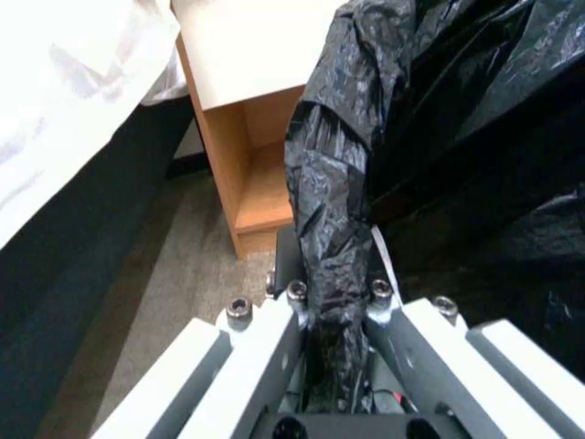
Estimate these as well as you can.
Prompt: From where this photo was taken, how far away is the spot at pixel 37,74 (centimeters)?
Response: 26.1 cm

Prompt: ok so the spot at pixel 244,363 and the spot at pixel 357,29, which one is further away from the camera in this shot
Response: The spot at pixel 357,29

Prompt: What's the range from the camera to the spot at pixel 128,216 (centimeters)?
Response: 47.7 cm

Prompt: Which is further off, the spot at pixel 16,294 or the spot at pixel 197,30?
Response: The spot at pixel 197,30

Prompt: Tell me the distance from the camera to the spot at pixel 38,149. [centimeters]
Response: 26.3 cm

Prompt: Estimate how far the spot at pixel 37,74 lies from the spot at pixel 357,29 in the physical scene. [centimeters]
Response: 29.6 cm

